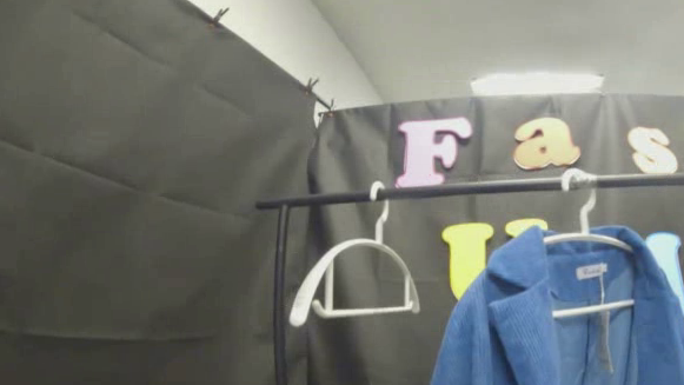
- Please compute the straight-line distance between point x=244, y=99 and the black rail near x=544, y=184. Roughly is fine.
- They're about 4 feet apart.
- Which is nearest the camera out of point x=462, y=34 and the black rail near x=544, y=184?
- I'd say the black rail near x=544, y=184.
- Please tell me the depth of point x=244, y=99 as seen from the camera. Roughly is fine.
- Depth: 4 feet.
- What depth would a depth sensor at the camera report for point x=496, y=70? Roughly is fine.
- 9 feet from the camera.
- For this image, determine the depth of point x=208, y=108. Roughly is fine.
- Point x=208, y=108 sits about 4 feet away.
- Point x=450, y=10 and point x=533, y=230: which is further from the camera?
- Point x=450, y=10, I'd say.
